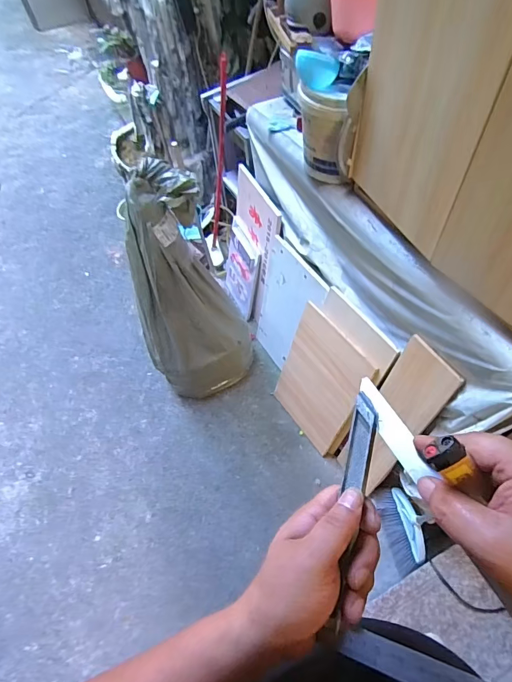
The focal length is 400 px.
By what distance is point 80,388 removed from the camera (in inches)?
83.26

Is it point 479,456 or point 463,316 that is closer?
point 479,456

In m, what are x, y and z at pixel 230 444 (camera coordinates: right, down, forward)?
(-0.113, 0.481, 1.803)

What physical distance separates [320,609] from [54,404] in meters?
2.087

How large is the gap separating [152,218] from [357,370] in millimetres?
859

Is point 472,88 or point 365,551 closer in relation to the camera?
point 365,551

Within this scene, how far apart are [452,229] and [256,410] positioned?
4.017 feet

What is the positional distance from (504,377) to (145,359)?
1.715m

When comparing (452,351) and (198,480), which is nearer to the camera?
(452,351)

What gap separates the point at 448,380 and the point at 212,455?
1.109m

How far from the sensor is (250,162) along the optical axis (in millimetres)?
1787

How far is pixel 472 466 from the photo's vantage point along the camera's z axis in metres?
0.238

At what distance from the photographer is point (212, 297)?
1.616 metres

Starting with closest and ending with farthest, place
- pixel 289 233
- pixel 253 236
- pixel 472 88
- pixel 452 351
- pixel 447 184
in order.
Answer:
pixel 472 88 → pixel 447 184 → pixel 452 351 → pixel 289 233 → pixel 253 236

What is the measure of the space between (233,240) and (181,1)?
3.717 ft

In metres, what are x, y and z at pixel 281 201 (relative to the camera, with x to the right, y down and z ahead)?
(0.107, -0.542, 1.636)

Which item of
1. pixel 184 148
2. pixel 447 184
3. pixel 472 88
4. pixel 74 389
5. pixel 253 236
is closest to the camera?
pixel 472 88

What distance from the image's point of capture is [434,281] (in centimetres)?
101.8

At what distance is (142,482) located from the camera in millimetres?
1775

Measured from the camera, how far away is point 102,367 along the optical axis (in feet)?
7.117

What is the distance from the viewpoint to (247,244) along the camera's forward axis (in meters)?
1.968

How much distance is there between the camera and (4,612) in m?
1.626

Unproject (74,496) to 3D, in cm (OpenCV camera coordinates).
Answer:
(-80.2, 70.5, 178.2)
